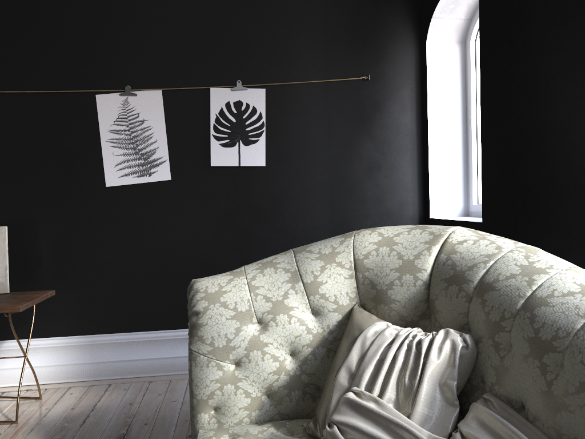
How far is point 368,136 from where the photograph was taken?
385cm

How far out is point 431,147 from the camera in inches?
150

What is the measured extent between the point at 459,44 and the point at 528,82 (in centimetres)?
147

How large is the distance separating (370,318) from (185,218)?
7.29 ft

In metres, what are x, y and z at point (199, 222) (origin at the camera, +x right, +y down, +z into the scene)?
(-0.69, -0.06, 3.75)

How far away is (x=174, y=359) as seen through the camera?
3.75 meters

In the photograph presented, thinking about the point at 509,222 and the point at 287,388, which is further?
the point at 509,222

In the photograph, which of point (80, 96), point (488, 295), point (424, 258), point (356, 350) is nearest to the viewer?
point (488, 295)

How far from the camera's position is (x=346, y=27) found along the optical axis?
12.4ft

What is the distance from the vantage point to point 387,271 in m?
1.90

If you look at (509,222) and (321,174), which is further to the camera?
(321,174)

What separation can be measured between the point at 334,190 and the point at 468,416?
259 centimetres

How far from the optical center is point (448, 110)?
382 cm

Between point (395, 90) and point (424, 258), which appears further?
point (395, 90)

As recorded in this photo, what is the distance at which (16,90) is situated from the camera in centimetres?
356

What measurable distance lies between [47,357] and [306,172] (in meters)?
2.32

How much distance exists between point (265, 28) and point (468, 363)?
9.77 ft

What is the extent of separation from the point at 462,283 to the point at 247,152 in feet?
7.77

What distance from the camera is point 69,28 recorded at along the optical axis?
3579 mm

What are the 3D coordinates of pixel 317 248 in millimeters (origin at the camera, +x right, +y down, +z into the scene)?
(105, 79, 2086)

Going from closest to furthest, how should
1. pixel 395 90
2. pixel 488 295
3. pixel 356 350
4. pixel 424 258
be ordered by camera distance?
1. pixel 488 295
2. pixel 356 350
3. pixel 424 258
4. pixel 395 90

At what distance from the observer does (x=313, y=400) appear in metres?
1.95

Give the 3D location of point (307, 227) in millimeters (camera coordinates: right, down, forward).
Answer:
(110, -14, 3838)
